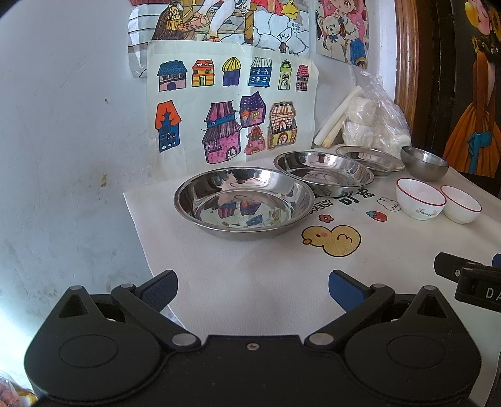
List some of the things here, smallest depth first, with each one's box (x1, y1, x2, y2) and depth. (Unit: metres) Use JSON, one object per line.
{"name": "white bowl with red rim", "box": [396, 178, 447, 221], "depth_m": 0.260}
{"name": "colorful house drawing", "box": [158, 60, 187, 92], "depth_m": 0.301}
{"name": "deep stainless steel bowl", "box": [174, 167, 315, 240], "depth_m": 0.308}
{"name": "colorful house drawing", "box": [192, 59, 214, 87], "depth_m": 0.330}
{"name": "colorful house drawing", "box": [155, 100, 181, 153], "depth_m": 0.336}
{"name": "colorful house drawing", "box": [222, 57, 241, 86], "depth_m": 0.352}
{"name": "colorful cartoon poster", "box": [147, 40, 318, 180], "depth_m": 0.367}
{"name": "deep stainless steel bowl", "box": [274, 151, 374, 197], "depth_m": 0.383}
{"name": "colorful house drawing", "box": [248, 57, 272, 87], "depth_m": 0.383}
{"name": "deep stainless steel bowl", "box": [401, 147, 449, 182], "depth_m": 0.384}
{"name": "colorful house drawing", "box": [202, 101, 242, 164], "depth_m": 0.410}
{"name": "colorful house drawing", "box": [278, 60, 292, 90], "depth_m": 0.412}
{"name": "colorful house drawing", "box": [240, 91, 266, 128], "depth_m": 0.415}
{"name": "colorful house drawing", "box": [296, 64, 309, 91], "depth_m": 0.442}
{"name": "colorful house drawing", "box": [244, 126, 266, 155], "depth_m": 0.456}
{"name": "deep stainless steel bowl", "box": [336, 146, 405, 177], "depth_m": 0.476}
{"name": "colorful house drawing", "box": [268, 101, 297, 149], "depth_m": 0.481}

